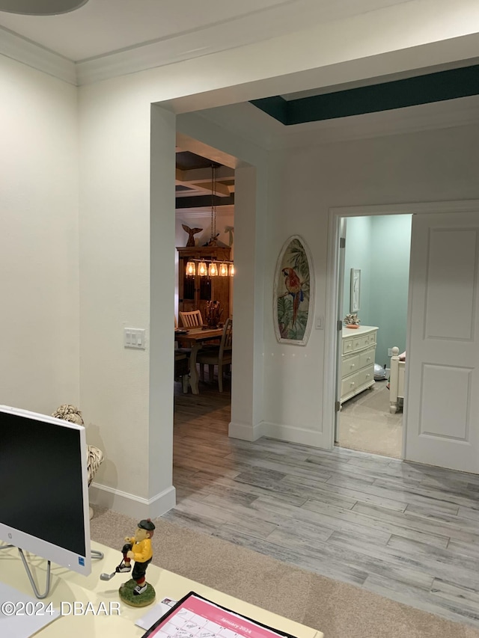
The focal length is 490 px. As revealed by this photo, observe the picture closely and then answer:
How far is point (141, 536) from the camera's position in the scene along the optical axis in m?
1.29

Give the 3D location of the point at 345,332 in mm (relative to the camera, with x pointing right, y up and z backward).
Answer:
(1292, -164, -5980)

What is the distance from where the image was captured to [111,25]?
8.31 feet

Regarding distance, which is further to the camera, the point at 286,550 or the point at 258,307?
the point at 258,307

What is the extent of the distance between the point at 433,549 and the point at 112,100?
323 centimetres

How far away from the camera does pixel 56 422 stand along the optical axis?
1168 mm

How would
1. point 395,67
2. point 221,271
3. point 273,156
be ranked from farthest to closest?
1. point 221,271
2. point 273,156
3. point 395,67

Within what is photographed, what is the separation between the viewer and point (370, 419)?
530 cm

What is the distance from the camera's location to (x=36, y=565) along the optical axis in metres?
1.45

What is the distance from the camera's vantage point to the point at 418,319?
393 centimetres

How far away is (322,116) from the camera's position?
3.94 metres

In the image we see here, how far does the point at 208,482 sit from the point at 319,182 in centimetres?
264

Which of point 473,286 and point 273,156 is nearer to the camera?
point 473,286

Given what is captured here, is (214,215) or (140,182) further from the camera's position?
(214,215)

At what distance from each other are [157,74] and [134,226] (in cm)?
87

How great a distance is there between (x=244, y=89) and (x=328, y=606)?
2.58 m

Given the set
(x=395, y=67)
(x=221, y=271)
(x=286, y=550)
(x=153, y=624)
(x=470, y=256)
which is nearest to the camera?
(x=153, y=624)

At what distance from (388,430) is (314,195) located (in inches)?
96.1

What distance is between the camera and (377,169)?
3.98 metres

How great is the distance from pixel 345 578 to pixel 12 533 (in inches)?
71.4

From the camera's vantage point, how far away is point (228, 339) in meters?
6.68

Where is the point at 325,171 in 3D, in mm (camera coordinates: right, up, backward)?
(737, 1267, -4215)

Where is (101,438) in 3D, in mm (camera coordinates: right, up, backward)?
(-897, -778, -3184)
